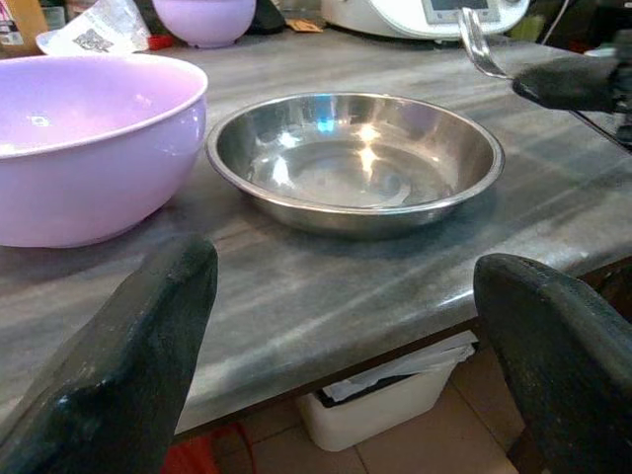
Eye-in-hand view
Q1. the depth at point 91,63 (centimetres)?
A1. About 23.5 cm.

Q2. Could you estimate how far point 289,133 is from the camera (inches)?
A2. About 10.7 in.

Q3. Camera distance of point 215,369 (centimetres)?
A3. About 14.7 cm.

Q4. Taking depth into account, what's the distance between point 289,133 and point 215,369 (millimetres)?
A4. About 172 mm.

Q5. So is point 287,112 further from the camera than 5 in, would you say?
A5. Yes.

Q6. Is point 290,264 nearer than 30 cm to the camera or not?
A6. Yes.

